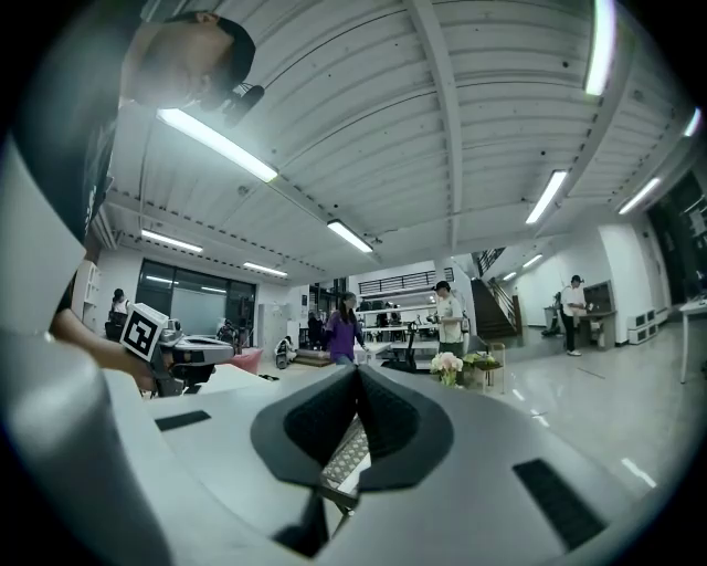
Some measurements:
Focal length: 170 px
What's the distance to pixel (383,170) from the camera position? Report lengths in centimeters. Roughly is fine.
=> 177 centimeters
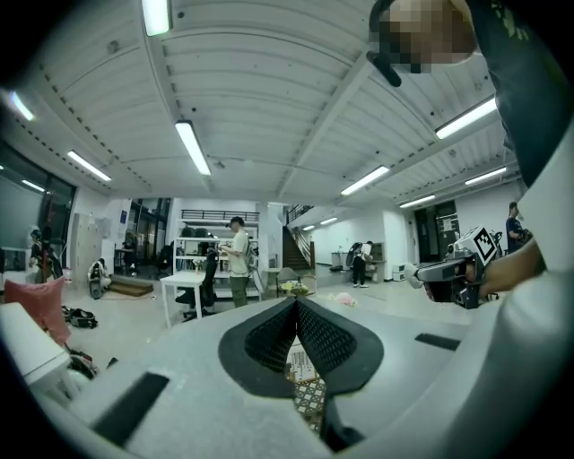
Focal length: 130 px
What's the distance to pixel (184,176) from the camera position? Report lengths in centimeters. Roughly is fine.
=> 260 centimeters
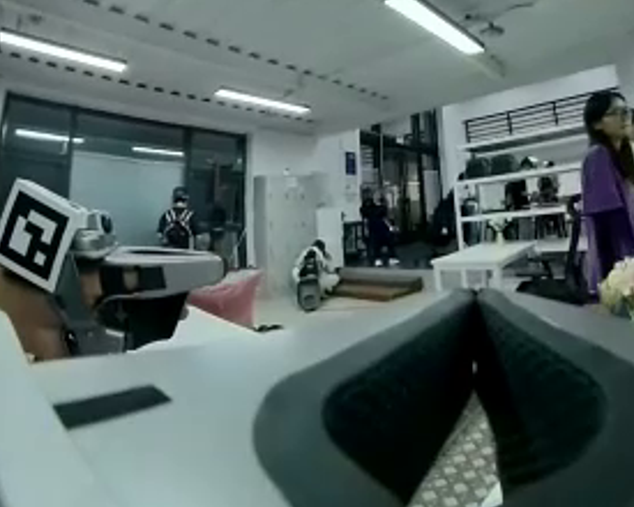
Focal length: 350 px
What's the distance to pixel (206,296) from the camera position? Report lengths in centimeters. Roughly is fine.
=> 214 centimeters
